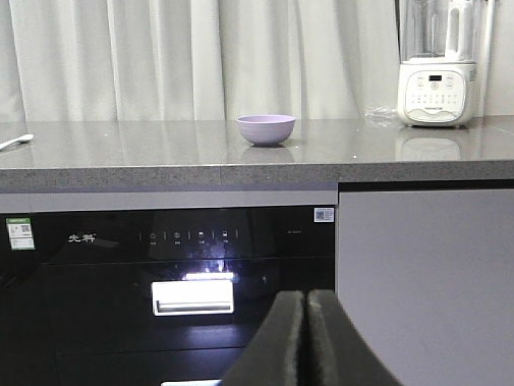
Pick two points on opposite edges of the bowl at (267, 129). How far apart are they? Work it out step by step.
Real span ≈ 11.6 cm
Endpoints: (239, 129), (292, 129)
Span in pixels = 292 - 239 = 53 px
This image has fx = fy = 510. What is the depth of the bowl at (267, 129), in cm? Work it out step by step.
Depth = focal length × real span / span in pixels = 510 × 11.6 / 53 = 111.6 cm
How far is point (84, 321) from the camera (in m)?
1.05
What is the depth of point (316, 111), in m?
1.58
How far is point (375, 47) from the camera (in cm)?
154.2
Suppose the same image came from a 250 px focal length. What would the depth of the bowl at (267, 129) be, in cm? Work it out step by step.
Depth = focal length × real span / span in pixels = 250 × 11.6 / 53 = 54.7 cm
